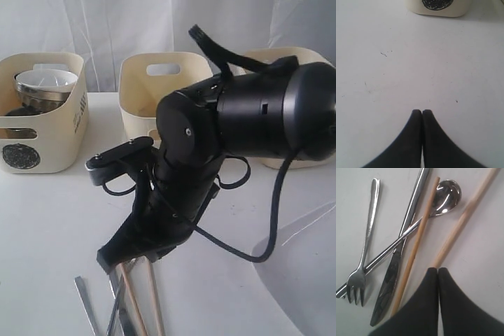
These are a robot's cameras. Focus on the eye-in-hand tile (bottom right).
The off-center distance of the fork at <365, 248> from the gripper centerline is 8 centimeters to the left.
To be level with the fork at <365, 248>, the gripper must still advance 10 centimeters.
